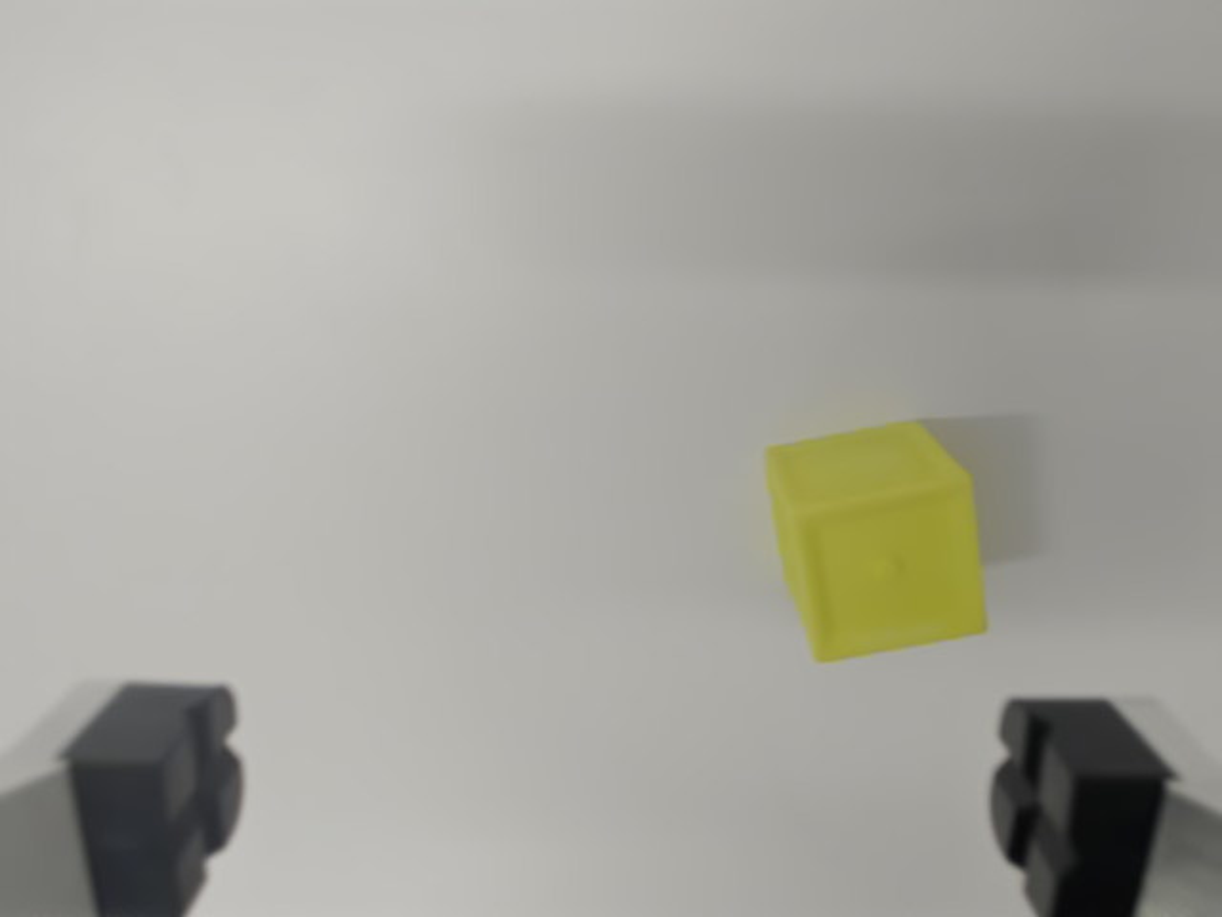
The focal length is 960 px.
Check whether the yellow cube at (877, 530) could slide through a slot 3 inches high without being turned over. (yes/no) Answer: Yes.
